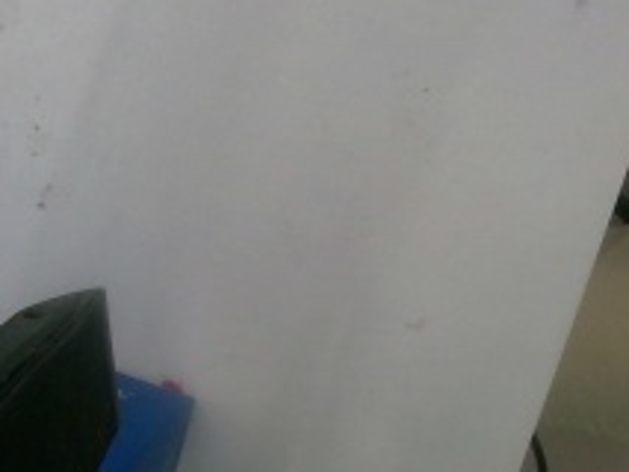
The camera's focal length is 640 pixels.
Where along the depth axis is the spot at pixel <468, 470>, counting from the camera? A rough figure will do. Reply in plain English. Looking through the camera, the spot at pixel <468, 470> is about 267 millimeters away.
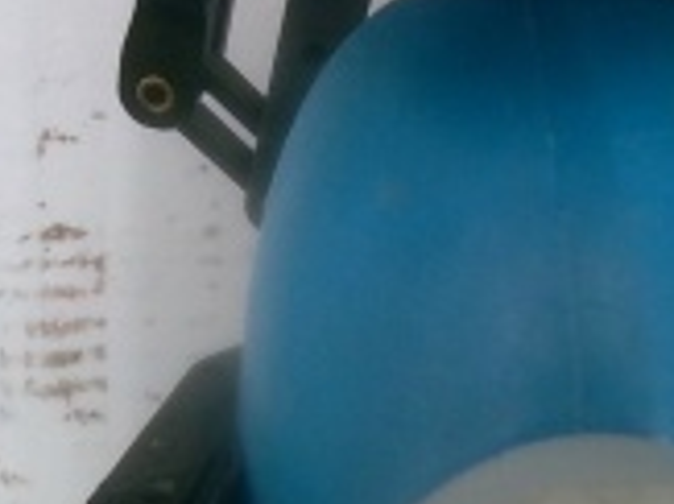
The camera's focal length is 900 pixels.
Where along the depth axis is the spot at pixel <547, 221>, counting from the camera? A rough figure will do. Reply in plain English. Looking through the camera, the spot at pixel <547, 221> is about 72 millimeters away.
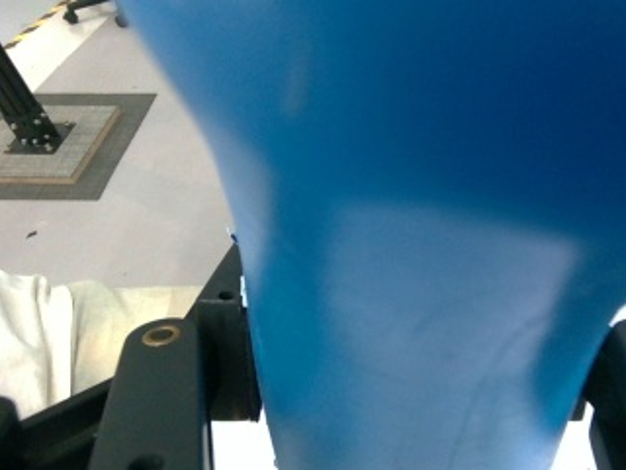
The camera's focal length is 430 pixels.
Where along the depth axis is the spot at pixel <106, 204>, counting from the camera? A rough figure will do. Reply in plain English. Looking through the camera, the spot at pixel <106, 204> is about 1474 millimeters away.
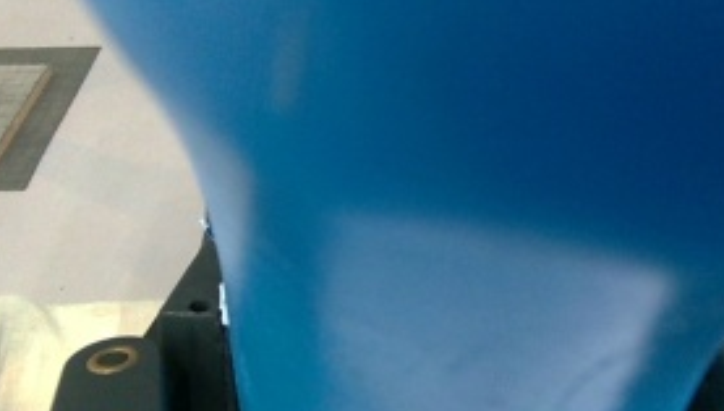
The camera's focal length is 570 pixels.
Where along the depth axis is the spot at pixel <620, 187>, counting from the camera? A rough figure will do. Reply in plain English. Looking through the camera, the spot at pixel <620, 187> is about 46 millimeters away.
